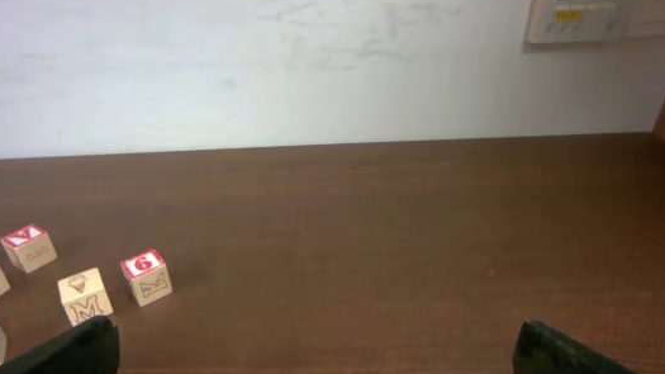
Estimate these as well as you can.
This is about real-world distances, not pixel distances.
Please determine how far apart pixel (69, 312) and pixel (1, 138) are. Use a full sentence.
The real-world distance between pixel (69, 312) and pixel (1, 138) is approximately 0.439 meters.
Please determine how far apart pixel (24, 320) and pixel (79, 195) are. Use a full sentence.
The real-world distance between pixel (24, 320) and pixel (79, 195) is approximately 0.213 meters.
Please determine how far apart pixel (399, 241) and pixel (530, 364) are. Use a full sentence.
The real-world distance between pixel (399, 241) and pixel (530, 364) is approximately 0.326 meters.
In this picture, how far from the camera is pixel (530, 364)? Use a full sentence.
The depth of pixel (530, 364) is 0.090 meters.
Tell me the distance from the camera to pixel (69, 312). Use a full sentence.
The camera sees pixel (69, 312) at a depth of 0.304 meters.
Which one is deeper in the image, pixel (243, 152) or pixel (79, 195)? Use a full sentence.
Of pixel (79, 195) and pixel (243, 152), the camera is farther from pixel (243, 152).
